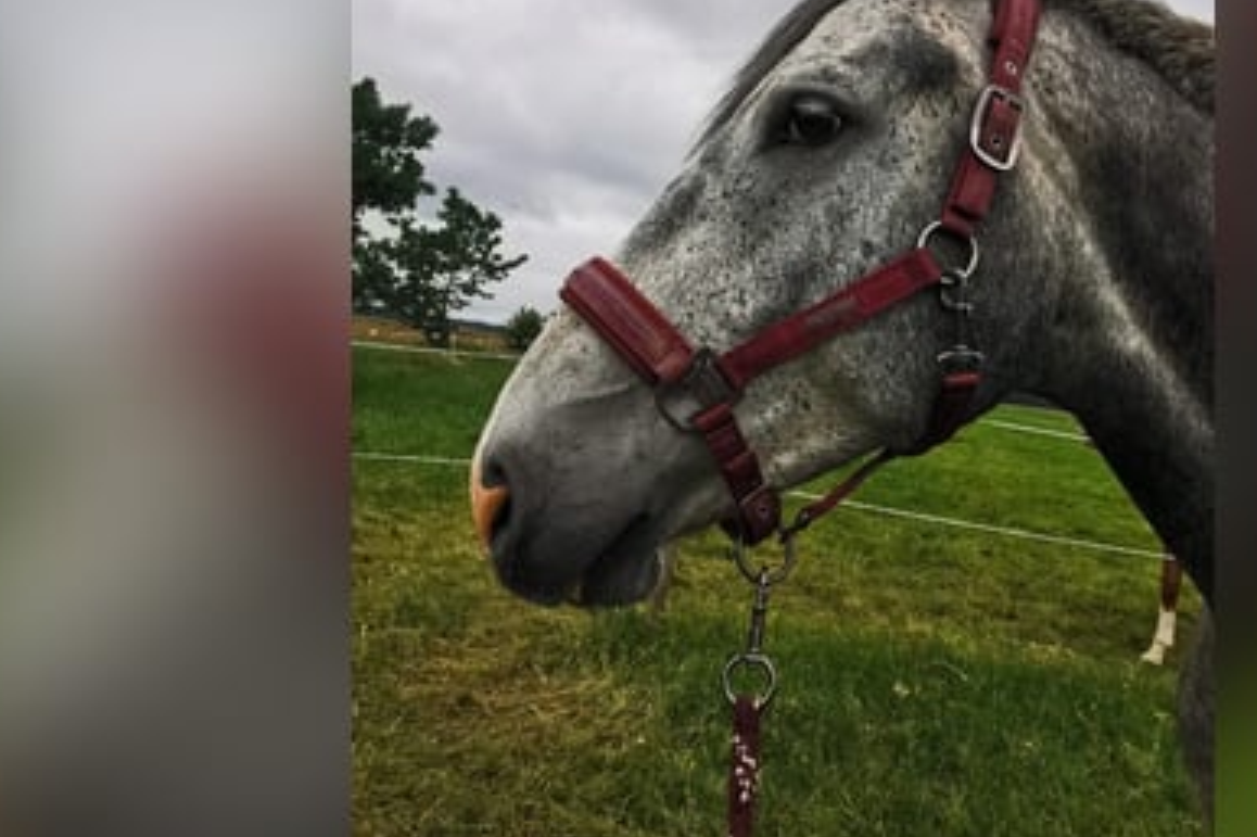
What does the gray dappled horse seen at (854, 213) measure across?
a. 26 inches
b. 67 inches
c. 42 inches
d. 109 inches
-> a. 26 inches
